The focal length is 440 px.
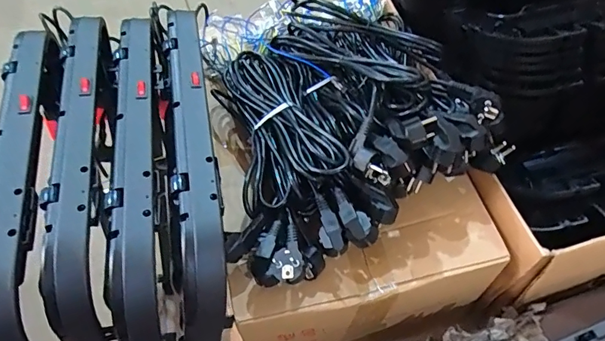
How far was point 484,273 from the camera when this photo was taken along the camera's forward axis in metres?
0.537

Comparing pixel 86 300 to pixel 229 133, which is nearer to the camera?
pixel 86 300

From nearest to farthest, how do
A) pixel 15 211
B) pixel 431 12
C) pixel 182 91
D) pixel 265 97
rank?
1. pixel 15 211
2. pixel 182 91
3. pixel 265 97
4. pixel 431 12

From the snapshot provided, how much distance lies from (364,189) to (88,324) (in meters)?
0.348

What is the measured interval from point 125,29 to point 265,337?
456 mm

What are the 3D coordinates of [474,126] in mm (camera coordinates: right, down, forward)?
(194, -49, 496)

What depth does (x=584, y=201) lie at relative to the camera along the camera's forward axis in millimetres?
610

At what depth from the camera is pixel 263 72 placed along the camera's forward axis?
664 mm

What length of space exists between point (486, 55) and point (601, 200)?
0.830 feet

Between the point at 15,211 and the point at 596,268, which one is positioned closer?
the point at 15,211

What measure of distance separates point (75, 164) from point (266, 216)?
221 millimetres

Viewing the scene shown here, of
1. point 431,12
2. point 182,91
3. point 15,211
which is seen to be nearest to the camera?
point 15,211

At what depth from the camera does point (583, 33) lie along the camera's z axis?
57.6 cm

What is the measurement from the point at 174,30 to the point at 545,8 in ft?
1.782

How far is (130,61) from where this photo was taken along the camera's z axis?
0.575 m

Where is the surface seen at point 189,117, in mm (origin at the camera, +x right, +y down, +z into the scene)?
(-136, -63, 527)

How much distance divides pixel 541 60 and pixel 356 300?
0.401 metres

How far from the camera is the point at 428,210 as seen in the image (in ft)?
1.894

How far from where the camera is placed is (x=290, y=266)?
0.464 m

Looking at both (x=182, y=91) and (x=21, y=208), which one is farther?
(x=182, y=91)

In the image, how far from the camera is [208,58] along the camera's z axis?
2.371 feet

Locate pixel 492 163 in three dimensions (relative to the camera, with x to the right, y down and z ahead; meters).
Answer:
(0.235, -0.008, 0.543)

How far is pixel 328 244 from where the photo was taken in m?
0.505
